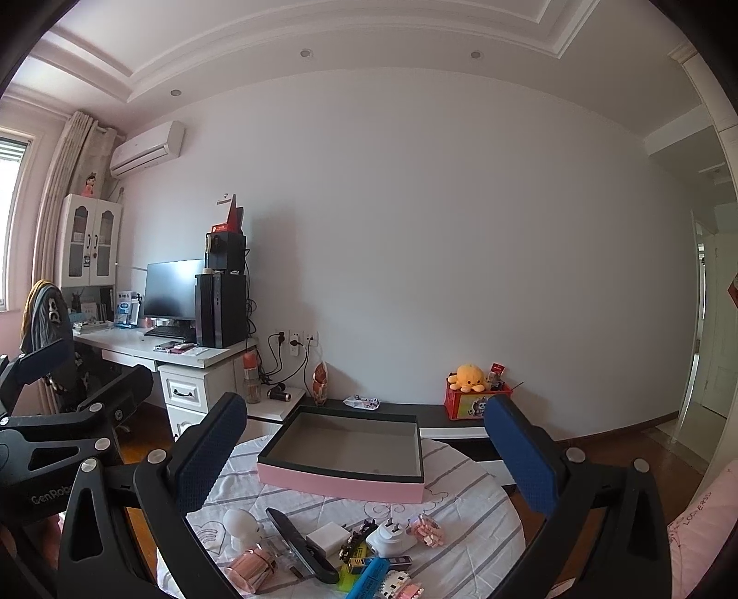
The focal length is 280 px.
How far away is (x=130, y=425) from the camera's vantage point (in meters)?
1.466

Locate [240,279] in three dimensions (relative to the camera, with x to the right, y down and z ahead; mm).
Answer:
(-659, -193, 1422)

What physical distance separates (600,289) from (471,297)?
0.975 metres

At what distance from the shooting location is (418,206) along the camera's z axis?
1.460 metres

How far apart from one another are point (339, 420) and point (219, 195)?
1.642m

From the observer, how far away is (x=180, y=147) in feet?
5.129

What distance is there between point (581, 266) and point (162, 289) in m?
2.651

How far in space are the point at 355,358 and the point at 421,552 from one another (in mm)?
1284

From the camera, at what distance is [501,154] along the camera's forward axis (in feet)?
4.541

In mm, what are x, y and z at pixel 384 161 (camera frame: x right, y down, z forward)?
(121, -881, 1456)

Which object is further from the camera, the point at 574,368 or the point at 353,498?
the point at 574,368

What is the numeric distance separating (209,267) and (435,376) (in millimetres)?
1339

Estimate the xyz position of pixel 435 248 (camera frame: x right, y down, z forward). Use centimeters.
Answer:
(38.8, -36.2, 147.1)

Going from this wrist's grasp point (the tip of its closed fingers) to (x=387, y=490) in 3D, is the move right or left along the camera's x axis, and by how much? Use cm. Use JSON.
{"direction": "right", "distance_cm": 3.7}

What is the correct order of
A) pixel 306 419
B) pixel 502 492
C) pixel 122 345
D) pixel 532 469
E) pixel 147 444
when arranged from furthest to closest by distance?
pixel 147 444, pixel 122 345, pixel 306 419, pixel 502 492, pixel 532 469

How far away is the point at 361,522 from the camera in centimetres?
34.1

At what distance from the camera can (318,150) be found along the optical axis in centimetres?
148.2

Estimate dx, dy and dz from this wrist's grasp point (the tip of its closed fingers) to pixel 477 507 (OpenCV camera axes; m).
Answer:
(0.183, 0.273, 0.225)

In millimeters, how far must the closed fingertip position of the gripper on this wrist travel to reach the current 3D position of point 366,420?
532

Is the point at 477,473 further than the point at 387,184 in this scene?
No

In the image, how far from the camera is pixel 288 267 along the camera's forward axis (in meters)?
1.547

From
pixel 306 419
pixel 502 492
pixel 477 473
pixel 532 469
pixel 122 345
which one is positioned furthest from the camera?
pixel 122 345

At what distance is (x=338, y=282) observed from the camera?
1528 mm

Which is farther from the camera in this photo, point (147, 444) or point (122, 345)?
point (147, 444)

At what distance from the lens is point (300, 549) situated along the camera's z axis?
0.819 ft

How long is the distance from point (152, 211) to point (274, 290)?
1285 mm

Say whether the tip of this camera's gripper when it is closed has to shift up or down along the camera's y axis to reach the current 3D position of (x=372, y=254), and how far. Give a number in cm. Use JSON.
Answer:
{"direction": "up", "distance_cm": 36.4}
